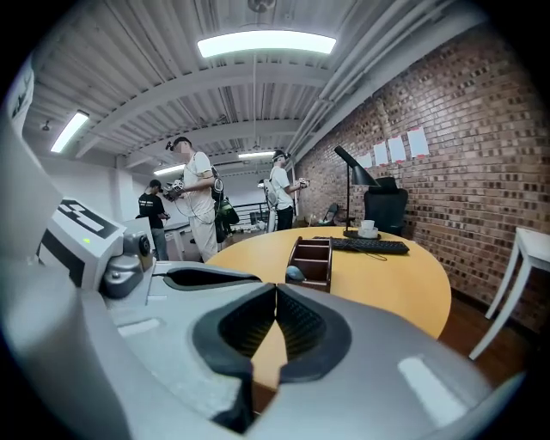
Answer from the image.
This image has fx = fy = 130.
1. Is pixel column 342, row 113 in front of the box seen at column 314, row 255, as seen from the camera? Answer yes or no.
No
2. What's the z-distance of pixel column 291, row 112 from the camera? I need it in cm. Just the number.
256
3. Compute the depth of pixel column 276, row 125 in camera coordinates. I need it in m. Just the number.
2.83
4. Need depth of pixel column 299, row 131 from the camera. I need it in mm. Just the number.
2805
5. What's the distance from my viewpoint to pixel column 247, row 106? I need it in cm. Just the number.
218
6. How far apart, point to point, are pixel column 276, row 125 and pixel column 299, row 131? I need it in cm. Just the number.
60
